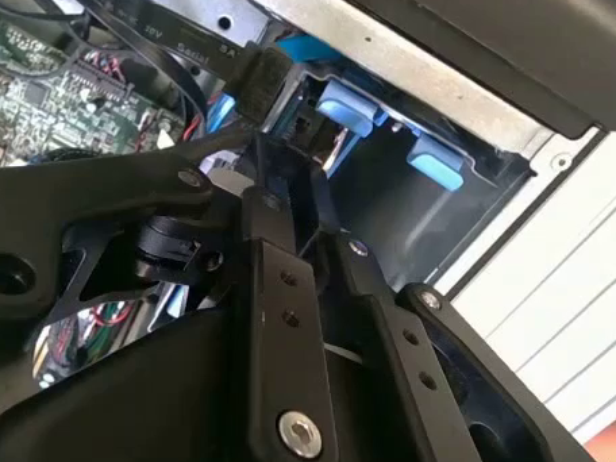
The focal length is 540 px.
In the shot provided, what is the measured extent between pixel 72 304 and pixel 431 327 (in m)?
0.071

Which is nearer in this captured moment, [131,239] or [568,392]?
[131,239]

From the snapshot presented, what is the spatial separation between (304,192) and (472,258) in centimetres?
5.6

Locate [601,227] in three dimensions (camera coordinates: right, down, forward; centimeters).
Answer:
(18.2, -0.3, 34.7)

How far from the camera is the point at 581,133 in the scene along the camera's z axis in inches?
5.56

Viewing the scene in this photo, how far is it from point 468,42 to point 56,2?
0.237 metres

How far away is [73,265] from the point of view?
90mm

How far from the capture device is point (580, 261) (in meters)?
0.359

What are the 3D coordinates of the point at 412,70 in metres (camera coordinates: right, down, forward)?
(0.026, -0.040, 0.133)

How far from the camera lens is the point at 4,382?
0.066 meters

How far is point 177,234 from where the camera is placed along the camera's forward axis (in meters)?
0.104

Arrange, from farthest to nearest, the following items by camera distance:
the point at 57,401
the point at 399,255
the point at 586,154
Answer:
the point at 586,154
the point at 399,255
the point at 57,401

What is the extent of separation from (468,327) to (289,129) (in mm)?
76

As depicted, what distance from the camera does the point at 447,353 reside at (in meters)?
0.112

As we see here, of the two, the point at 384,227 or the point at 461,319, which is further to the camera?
the point at 384,227

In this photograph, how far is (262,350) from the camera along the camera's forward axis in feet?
0.249

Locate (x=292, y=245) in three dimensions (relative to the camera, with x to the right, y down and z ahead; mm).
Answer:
(-3, 3, 108)

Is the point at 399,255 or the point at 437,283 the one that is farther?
the point at 399,255

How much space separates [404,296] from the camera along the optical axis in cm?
11.9

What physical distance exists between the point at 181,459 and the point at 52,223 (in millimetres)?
39

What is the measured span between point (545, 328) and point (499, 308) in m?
0.037

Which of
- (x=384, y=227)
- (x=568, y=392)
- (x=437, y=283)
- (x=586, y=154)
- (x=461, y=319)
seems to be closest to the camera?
(x=461, y=319)

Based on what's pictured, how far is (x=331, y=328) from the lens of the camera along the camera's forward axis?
0.112 meters
